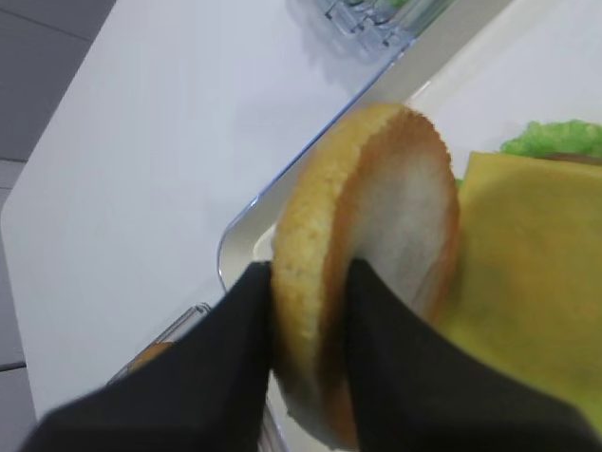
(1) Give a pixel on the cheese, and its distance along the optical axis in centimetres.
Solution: x=530, y=273, 17.4 cm
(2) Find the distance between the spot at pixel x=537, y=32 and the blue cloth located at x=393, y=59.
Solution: No blue cloth in view, so I can't say.
